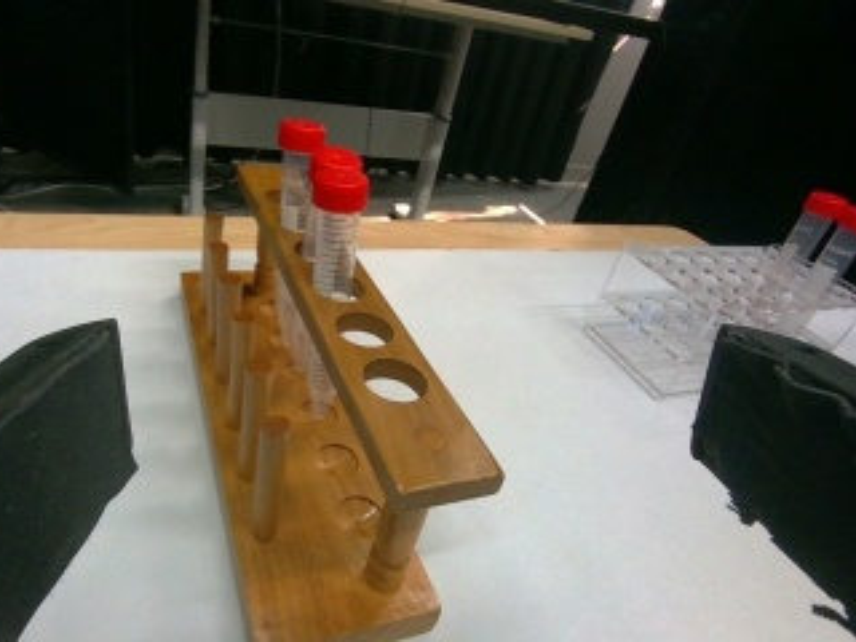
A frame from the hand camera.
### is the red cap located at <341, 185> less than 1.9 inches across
Yes

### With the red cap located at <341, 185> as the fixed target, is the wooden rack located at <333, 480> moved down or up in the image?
up

